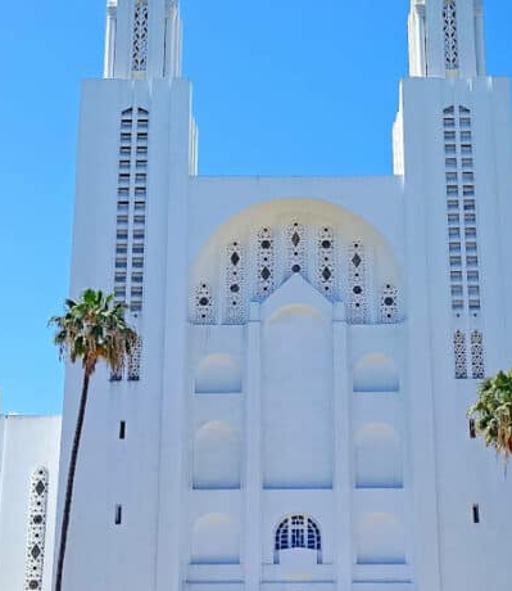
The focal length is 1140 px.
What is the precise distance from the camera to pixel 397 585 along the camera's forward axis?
3986 cm

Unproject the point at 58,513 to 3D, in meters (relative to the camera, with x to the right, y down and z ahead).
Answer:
(-7.05, 7.72, 40.05)

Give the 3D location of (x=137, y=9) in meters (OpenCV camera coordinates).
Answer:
(-4.91, -11.80, 49.28)

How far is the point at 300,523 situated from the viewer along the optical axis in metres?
41.3

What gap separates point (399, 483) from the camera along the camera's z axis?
4162 cm

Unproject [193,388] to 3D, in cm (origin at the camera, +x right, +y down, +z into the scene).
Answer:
(-239, 354, 4328)

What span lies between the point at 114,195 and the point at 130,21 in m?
8.54

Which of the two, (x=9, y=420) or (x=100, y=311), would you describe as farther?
(x=9, y=420)

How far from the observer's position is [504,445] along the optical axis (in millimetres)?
33525

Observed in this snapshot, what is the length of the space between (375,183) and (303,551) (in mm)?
14817

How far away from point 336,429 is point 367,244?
26.8 feet

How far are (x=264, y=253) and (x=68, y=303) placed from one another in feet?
31.6

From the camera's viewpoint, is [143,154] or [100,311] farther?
[143,154]

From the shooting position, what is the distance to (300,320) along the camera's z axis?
1744 inches

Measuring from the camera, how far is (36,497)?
149 ft

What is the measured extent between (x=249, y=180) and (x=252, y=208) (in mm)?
1178

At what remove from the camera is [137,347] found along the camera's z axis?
42.3m

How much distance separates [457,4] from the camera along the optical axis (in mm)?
48640

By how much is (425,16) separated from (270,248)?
11.7 metres

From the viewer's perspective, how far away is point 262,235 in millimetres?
46383

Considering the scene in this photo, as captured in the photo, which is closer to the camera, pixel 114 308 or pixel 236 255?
pixel 114 308
